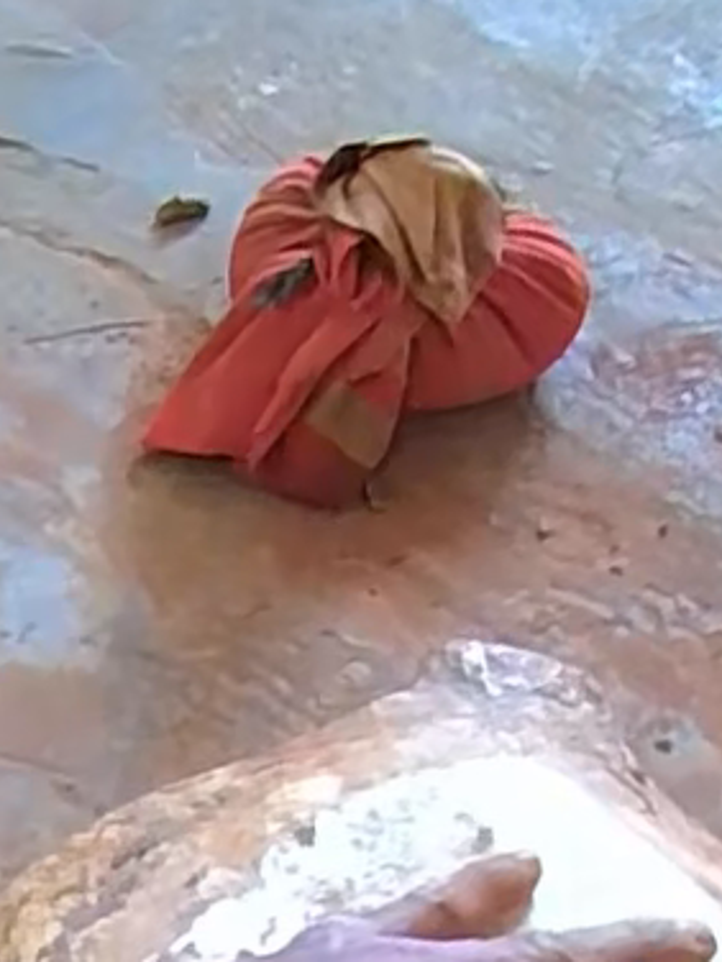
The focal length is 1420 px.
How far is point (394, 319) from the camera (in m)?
0.615
